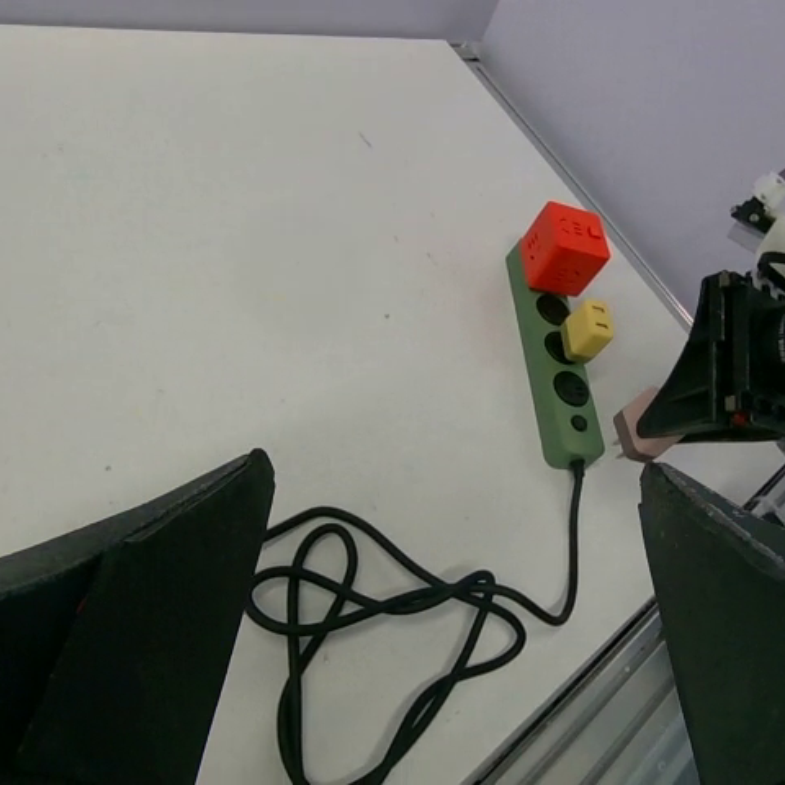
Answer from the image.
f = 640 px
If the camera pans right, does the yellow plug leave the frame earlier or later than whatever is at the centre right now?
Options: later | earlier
later
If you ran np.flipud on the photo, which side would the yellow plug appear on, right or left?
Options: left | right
right
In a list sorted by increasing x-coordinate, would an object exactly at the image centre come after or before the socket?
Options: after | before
before
